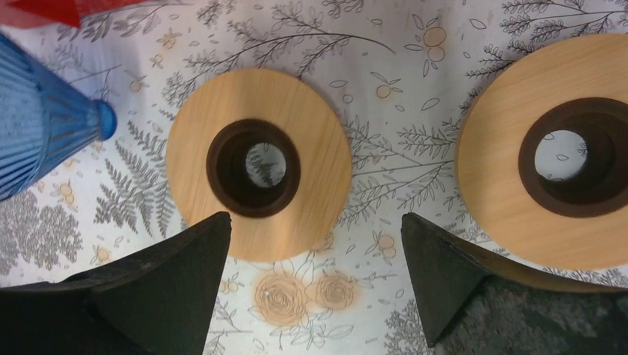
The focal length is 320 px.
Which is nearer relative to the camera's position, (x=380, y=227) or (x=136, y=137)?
(x=380, y=227)

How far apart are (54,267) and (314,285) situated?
0.751 feet

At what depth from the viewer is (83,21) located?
23.2 cm

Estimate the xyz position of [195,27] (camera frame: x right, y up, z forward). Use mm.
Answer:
(-82, 105, 216)

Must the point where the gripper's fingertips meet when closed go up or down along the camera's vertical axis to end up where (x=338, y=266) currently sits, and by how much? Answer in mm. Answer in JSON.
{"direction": "down", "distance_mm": 41}

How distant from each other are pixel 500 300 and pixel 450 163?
0.460ft

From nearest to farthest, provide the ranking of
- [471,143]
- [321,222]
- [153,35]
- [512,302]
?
[512,302] < [471,143] < [321,222] < [153,35]

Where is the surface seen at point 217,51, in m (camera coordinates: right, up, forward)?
(-0.067, 0.088, 0.216)

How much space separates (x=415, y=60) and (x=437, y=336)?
153 mm

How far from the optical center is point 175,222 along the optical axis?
242 millimetres

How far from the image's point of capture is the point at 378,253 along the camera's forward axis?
21.5 centimetres

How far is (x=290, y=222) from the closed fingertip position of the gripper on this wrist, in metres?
0.050

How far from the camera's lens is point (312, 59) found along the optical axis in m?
0.204

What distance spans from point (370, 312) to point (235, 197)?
122mm

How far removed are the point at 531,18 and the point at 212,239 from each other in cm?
20.5

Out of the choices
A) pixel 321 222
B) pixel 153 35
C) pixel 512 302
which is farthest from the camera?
pixel 153 35

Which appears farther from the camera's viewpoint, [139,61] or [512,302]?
[139,61]

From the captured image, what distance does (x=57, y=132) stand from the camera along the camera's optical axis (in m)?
0.169

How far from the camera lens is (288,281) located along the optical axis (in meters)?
0.231

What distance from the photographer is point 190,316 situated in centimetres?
10.4

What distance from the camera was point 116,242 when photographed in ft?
0.840

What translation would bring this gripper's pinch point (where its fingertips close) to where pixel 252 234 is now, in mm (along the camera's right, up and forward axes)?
(-40, -16, 53)

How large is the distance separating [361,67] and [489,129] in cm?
8.3

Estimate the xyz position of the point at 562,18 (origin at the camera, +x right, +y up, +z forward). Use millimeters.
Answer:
(135, 90, 175)

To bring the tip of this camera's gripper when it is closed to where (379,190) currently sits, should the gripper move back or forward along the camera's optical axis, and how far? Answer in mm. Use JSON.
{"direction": "forward", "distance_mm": 59}

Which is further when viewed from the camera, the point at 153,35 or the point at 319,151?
the point at 153,35

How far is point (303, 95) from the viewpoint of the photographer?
183mm
